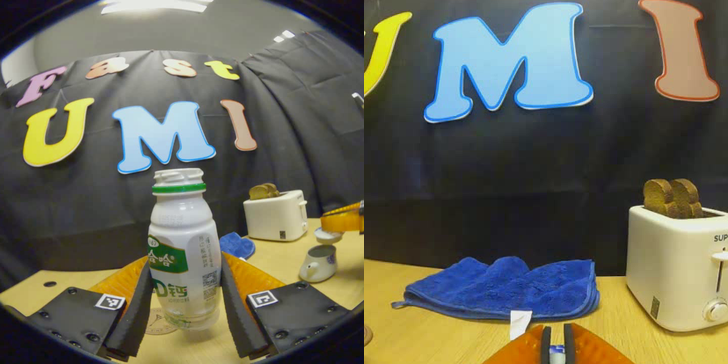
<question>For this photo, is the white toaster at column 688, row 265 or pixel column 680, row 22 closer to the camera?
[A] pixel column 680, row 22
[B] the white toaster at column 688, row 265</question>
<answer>B</answer>
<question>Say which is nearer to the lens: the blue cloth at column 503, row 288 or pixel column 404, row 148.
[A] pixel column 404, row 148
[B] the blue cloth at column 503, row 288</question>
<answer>B</answer>
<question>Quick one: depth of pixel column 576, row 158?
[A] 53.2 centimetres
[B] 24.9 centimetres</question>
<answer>A</answer>
